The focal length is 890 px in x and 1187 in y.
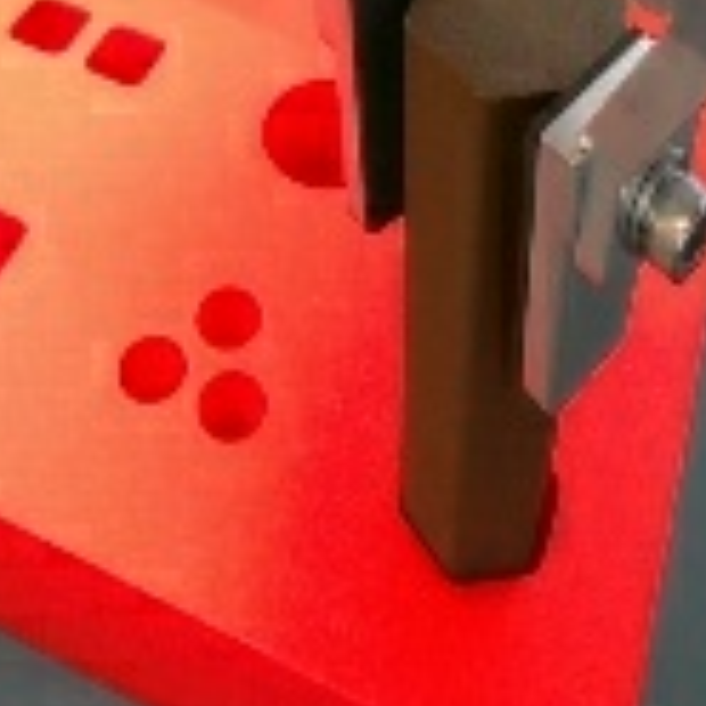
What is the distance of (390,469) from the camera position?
18.5 cm

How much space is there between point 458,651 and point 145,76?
0.515 feet

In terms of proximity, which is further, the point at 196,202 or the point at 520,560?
the point at 196,202

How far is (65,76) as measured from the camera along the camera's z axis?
24.5cm

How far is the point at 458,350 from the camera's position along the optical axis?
14.3 centimetres

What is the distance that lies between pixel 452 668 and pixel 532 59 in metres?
0.087

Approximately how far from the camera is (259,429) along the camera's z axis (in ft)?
0.621

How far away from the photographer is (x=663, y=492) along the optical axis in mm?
185

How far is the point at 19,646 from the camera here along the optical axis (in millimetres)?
216

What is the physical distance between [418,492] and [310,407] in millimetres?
33

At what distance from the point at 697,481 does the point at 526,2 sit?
0.157 meters

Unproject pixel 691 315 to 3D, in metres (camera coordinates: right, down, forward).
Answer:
(0.085, -0.007, 0.216)

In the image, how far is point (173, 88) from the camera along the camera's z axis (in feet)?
0.798

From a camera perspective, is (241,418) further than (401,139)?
Yes

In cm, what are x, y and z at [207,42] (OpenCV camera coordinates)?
(-3.9, -6.4, 25.4)

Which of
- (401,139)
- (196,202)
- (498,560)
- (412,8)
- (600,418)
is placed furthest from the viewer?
(196,202)

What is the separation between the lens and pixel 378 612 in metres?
0.169

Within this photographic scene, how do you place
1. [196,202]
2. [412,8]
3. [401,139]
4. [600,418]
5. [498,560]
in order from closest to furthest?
1. [412,8]
2. [401,139]
3. [498,560]
4. [600,418]
5. [196,202]

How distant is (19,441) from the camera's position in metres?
0.187

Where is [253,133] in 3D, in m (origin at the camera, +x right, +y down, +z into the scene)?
(-0.025, -0.042, 0.235)

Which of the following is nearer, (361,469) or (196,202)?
(361,469)

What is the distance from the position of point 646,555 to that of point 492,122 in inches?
3.55

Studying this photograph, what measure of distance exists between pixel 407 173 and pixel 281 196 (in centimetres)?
9.3
